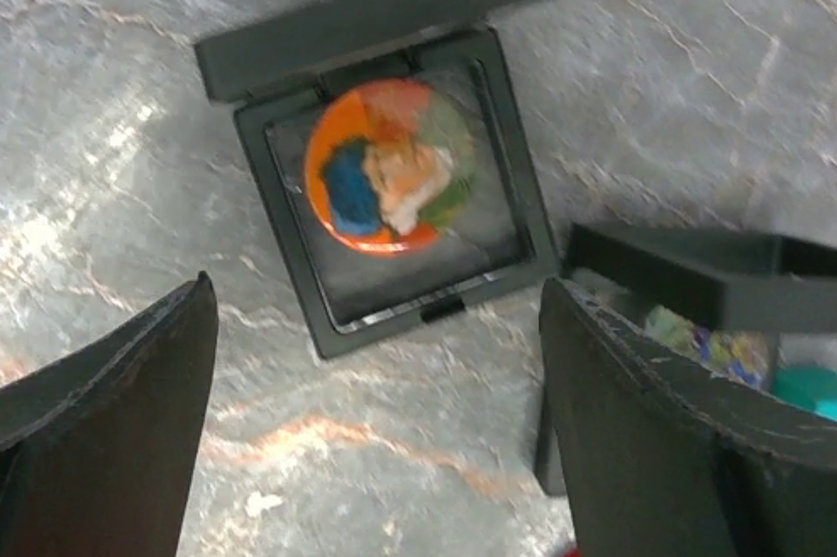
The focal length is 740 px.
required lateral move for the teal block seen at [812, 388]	right
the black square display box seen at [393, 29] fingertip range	58 millimeters
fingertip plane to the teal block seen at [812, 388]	14 millimeters
